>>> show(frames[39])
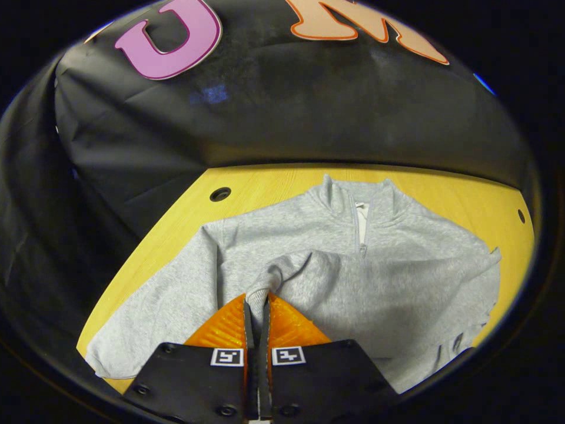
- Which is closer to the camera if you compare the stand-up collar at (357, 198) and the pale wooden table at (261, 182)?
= stand-up collar
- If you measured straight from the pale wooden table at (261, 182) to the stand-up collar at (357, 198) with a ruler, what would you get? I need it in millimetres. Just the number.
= 221
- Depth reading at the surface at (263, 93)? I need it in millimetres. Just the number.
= 308
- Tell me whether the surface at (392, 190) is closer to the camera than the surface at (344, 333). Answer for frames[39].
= no
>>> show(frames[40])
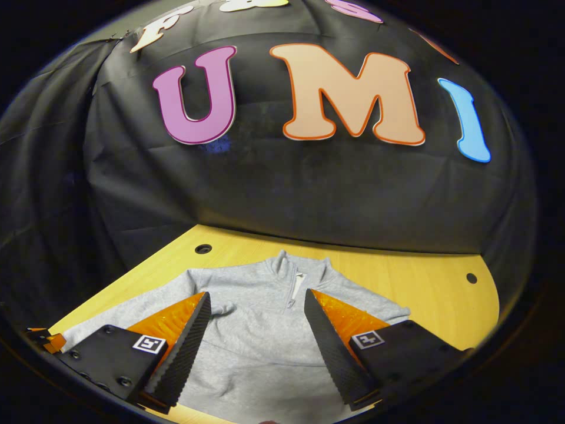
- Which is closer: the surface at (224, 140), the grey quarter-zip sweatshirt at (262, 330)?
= grey quarter-zip sweatshirt at (262, 330)
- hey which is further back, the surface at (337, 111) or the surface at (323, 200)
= surface at (323, 200)
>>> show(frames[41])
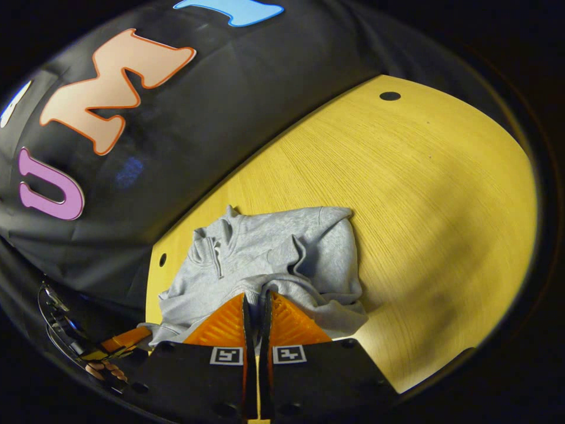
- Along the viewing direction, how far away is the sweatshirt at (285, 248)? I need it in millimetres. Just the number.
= 230
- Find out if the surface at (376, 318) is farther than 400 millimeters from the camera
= no
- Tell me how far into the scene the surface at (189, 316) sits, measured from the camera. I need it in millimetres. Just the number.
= 290
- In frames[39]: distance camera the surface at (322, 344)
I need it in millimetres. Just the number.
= 66
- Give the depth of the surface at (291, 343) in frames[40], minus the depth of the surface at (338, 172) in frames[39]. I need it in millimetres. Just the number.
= -173
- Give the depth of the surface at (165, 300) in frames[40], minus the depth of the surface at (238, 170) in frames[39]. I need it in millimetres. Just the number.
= -199
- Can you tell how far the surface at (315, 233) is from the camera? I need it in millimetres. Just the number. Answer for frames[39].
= 282
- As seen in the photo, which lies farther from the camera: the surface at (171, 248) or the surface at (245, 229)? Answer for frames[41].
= surface at (171, 248)
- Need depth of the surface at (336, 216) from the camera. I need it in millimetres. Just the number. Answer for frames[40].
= 498
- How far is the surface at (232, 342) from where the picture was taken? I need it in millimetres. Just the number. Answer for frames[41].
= 71
